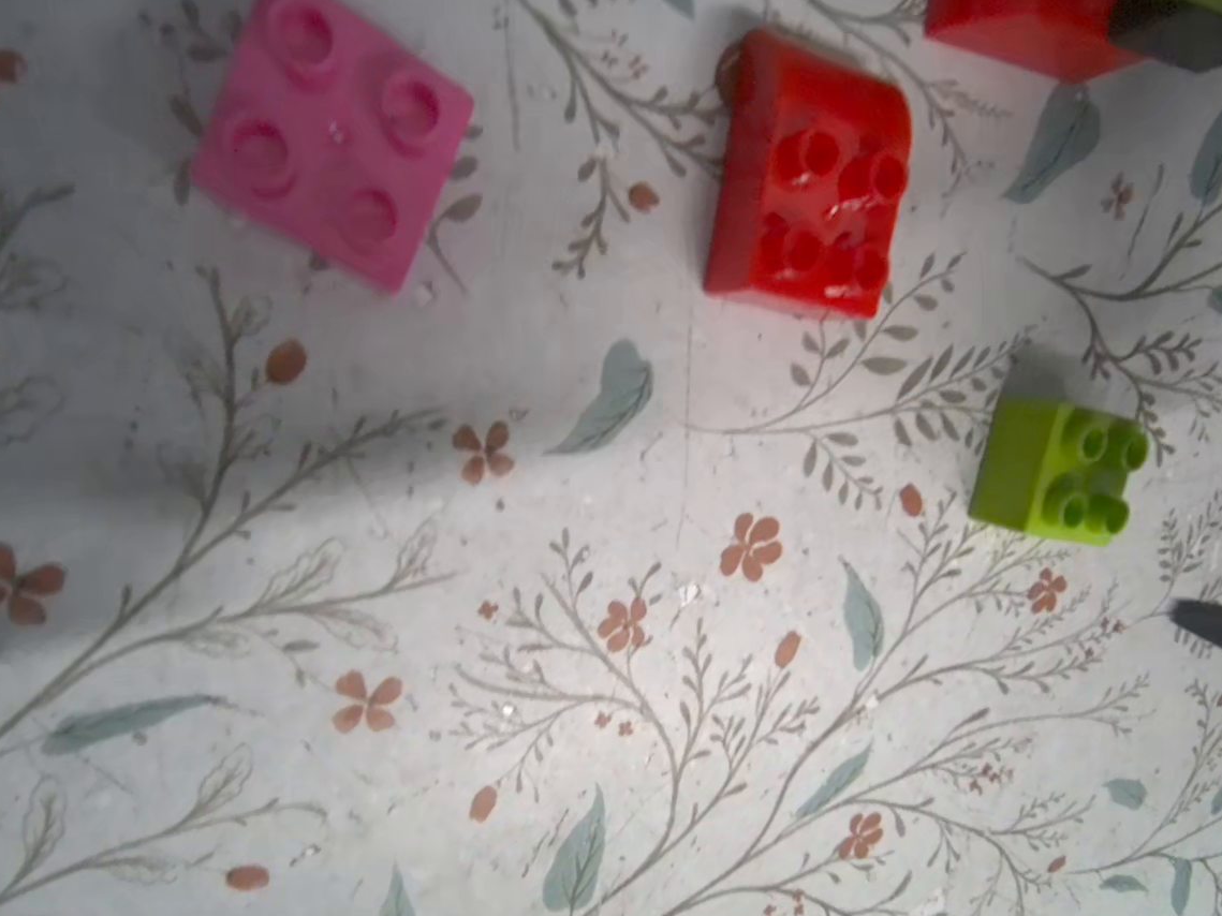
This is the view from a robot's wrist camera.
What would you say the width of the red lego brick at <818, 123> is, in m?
0.035 m
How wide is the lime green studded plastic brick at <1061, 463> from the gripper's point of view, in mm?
35 mm
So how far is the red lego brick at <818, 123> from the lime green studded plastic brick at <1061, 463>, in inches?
3.9 in
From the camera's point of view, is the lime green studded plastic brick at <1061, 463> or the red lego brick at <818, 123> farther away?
The lime green studded plastic brick
